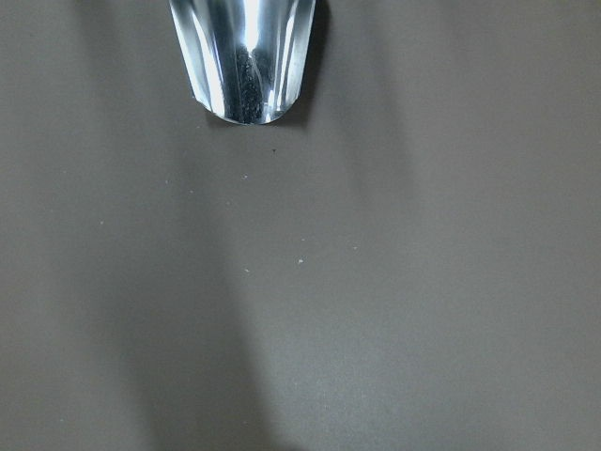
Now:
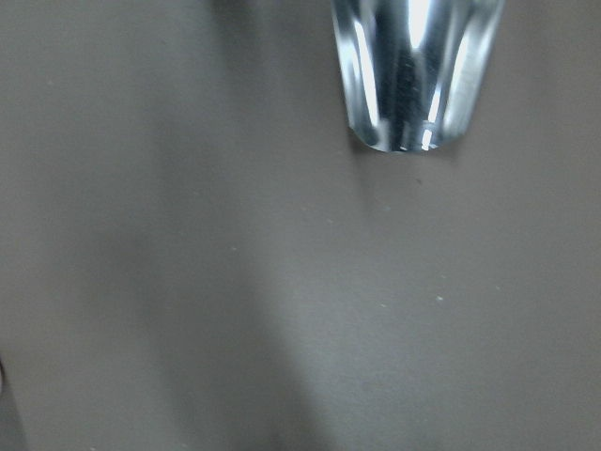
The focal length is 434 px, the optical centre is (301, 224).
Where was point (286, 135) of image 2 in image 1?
[148, 114]
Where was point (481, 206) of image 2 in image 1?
[333, 171]
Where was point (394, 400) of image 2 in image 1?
[266, 365]
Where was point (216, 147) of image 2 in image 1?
[83, 127]
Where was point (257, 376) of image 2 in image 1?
[132, 347]
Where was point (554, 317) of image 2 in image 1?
[413, 275]
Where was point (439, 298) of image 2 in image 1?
[300, 261]
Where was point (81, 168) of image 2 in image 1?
out of view
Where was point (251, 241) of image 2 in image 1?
[119, 214]
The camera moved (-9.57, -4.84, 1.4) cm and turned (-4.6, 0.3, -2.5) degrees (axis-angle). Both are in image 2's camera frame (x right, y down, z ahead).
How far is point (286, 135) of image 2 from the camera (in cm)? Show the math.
Same point in image 1: (148, 114)
Lens distortion: small
With the camera's turn undone = (148, 114) rotated by (4.6, -0.3, 2.5) degrees = (147, 69)
Shift in x = 147 − 286 = -139 px
Pixels from centre = 147 − 301 = -154 px
Depth = (focal length × move right − pixels from centre × move ahead) ÷ shift = (434 × (-9.57) − (-154) × 1.4) ÷ (-139) = (-4153.38 − (-215.6)) ÷ (-139) = -3937.78 ÷ (-139) = 28.3 cm
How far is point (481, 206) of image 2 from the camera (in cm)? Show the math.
Same point in image 1: (333, 171)
Lens distortion: small
With the camera's turn undone = (333, 171) rotated by (4.6, -0.3, 2.5) degrees = (334, 137)
Shift in x = 334 − 481 = -147 px
Pixels from centre = 334 − 301 = 33 px
Depth = (focal length × move right − pixels from centre × move ahead) ÷ shift = (434 × (-9.57) − 33 × 1.4) ÷ (-147) = (-4153.38 − 46.2) ÷ (-147) = -4199.58 ÷ (-147) = 28.6 cm
